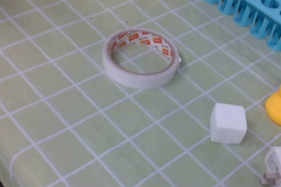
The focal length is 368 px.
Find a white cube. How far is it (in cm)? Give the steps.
Location: (229, 123)
Opposite edges: (226, 143), (231, 105)
Size in pixels = sqrt((231 - 226)**2 + (143 - 105)**2) = 38 px
Real size ~ 4.3 cm
Distance from the camera = focal length * real size / size in pixels = 368 * 4.3 / 38 = 41.6 cm
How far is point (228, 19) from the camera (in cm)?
56.5
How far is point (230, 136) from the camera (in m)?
0.411
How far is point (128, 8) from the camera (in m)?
0.544
